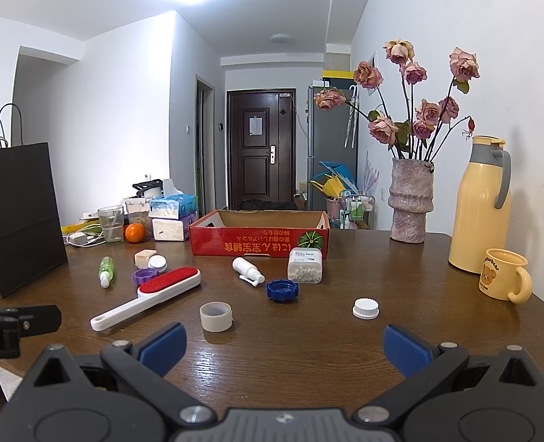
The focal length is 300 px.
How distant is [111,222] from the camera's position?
0.832 meters

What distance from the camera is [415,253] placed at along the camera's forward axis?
71.2 cm

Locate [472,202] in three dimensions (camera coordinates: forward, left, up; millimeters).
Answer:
(561, -439, 53)

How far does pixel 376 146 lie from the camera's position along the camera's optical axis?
7.755ft

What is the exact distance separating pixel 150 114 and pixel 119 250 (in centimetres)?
263.3

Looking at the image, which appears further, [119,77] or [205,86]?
[205,86]

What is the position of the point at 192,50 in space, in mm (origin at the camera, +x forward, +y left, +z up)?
(3362, 1025, 2218)

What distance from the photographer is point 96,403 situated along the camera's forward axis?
4.9cm

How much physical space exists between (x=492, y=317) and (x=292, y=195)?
4.856 meters

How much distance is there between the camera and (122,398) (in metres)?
0.053

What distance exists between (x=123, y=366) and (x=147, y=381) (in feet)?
0.036

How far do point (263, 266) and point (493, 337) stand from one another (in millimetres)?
469

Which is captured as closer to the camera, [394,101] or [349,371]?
[349,371]

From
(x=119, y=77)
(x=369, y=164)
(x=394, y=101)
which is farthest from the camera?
(x=119, y=77)

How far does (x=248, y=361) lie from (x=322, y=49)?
481.7 centimetres

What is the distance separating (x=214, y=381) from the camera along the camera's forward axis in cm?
29.5

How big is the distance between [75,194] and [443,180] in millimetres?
3813

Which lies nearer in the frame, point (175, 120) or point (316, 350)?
point (316, 350)

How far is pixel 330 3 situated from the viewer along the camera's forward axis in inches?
101.04

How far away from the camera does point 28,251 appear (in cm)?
55.0

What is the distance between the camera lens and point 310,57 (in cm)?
439.2

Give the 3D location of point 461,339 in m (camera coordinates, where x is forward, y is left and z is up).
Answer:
(0.341, -0.268, -0.161)

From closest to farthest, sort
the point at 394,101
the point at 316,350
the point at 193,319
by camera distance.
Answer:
the point at 316,350 < the point at 193,319 < the point at 394,101
